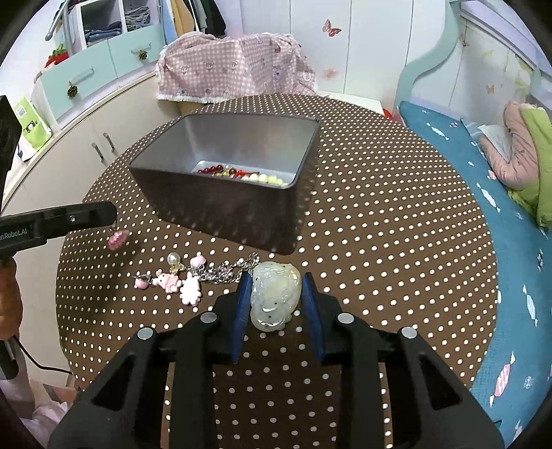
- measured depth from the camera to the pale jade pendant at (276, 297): 0.115m
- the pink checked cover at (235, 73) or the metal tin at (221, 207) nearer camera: the metal tin
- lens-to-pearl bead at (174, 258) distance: 0.156m
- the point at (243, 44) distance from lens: 0.646m
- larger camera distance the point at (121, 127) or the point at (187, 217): the point at (121, 127)
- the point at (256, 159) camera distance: 0.218m
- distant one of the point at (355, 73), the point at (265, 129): the point at (355, 73)
